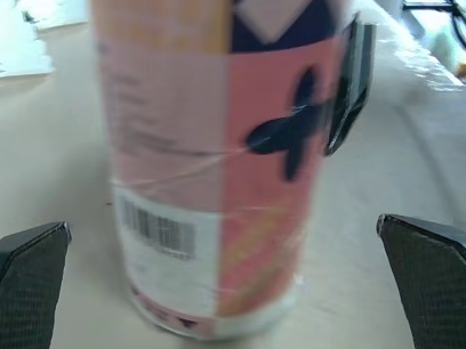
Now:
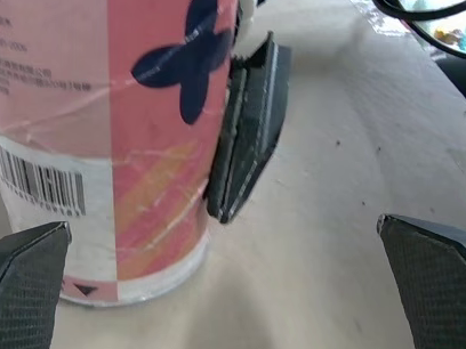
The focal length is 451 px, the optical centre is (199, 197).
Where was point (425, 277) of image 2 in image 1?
on the gripper
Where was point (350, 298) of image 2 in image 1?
hidden
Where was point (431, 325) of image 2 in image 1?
on the gripper
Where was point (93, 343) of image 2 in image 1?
out of view
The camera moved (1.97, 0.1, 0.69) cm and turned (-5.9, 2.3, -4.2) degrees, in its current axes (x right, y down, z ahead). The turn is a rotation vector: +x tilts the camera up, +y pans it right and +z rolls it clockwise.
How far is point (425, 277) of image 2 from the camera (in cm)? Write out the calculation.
Match in image 1: it moves with the camera, so can't triangulate
Estimated depth ≈ 8.3 cm
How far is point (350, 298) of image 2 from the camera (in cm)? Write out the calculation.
Match in image 1: hidden, so can't triangulate
Estimated depth ≈ 15.0 cm
